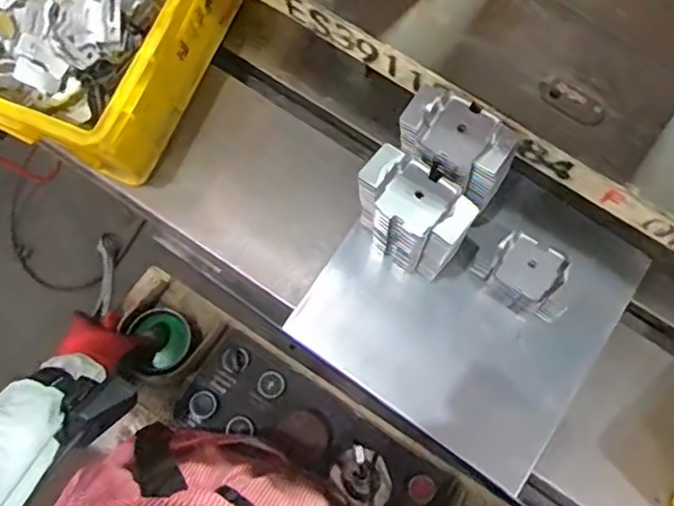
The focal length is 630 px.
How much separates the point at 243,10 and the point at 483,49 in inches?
11.07

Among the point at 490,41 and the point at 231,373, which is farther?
the point at 231,373

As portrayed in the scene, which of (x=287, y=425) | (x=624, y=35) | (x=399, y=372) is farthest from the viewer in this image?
(x=287, y=425)

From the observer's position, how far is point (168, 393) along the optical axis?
0.731 meters

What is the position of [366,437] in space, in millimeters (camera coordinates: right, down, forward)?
(34, 211, 721)

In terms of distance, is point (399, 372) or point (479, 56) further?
point (399, 372)

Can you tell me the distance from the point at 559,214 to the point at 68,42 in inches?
19.50

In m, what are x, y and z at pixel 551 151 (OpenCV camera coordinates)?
(0.177, -0.084, 0.523)

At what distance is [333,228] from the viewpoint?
639mm

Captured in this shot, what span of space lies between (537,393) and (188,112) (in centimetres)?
44.8

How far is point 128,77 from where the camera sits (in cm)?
53.3

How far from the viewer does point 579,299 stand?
614 millimetres

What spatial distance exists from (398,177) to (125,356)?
347 millimetres

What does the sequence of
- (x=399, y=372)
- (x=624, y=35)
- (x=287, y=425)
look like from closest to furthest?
(x=624, y=35)
(x=399, y=372)
(x=287, y=425)

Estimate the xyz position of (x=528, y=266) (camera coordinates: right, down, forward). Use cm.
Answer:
(17.3, 1.3, 57.3)

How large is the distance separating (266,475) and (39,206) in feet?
4.637

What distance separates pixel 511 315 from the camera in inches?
24.45

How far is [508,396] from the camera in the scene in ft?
1.982

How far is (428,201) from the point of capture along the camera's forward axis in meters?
0.498

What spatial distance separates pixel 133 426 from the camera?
720 millimetres

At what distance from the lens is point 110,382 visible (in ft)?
1.863

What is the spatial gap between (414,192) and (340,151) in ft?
0.565

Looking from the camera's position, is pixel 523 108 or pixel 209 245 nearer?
pixel 523 108
